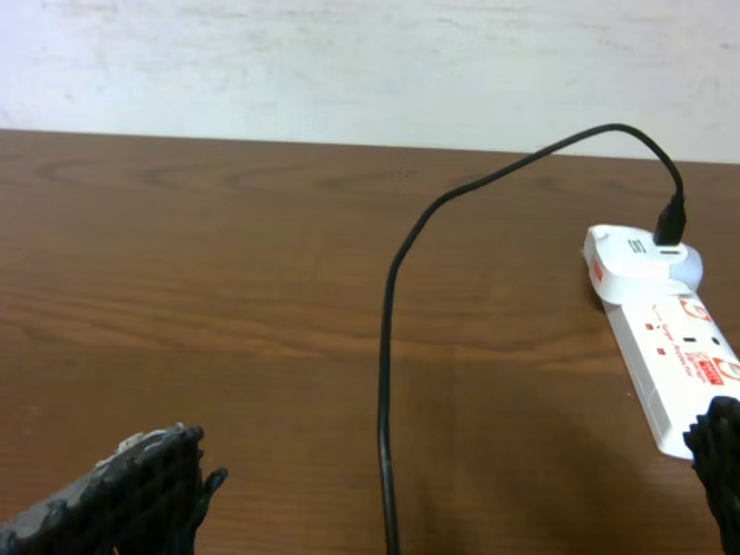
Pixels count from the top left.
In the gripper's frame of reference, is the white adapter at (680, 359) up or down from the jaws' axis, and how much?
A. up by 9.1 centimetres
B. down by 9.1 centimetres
B.
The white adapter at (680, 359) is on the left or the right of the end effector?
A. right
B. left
A.
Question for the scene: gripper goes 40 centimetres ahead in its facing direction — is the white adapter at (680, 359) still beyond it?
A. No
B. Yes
A.
